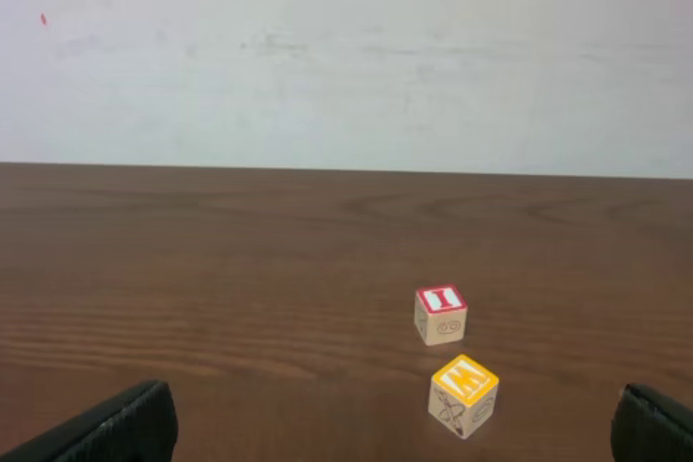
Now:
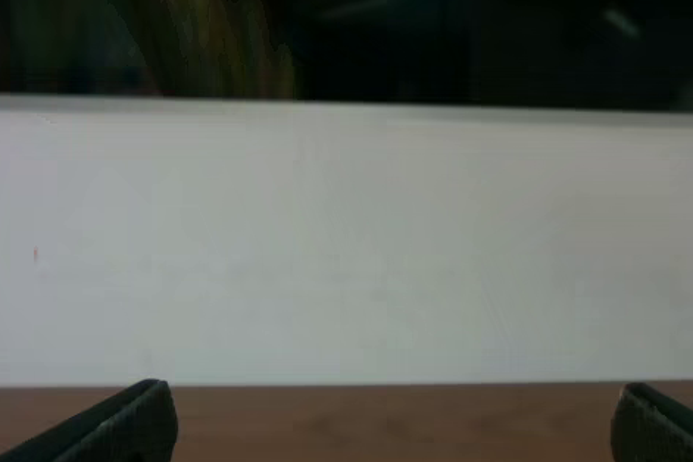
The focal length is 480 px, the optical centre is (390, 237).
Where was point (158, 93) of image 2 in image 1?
out of view
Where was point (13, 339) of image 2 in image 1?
[40, 115]
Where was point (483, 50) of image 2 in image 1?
out of view
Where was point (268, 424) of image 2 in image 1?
[305, 200]
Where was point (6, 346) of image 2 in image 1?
[35, 123]
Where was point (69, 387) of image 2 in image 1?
[105, 165]
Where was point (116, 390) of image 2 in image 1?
[151, 169]
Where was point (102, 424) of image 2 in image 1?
on the gripper
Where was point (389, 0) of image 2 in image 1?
out of view
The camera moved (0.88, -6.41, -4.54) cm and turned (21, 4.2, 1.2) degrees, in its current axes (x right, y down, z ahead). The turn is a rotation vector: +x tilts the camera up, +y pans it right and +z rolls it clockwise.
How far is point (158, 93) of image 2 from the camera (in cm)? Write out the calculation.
In image 1: out of view, so can't triangulate
Depth ≈ 66.7 cm
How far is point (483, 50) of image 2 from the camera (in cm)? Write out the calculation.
In image 1: out of view, so can't triangulate
Depth ≈ 69.1 cm
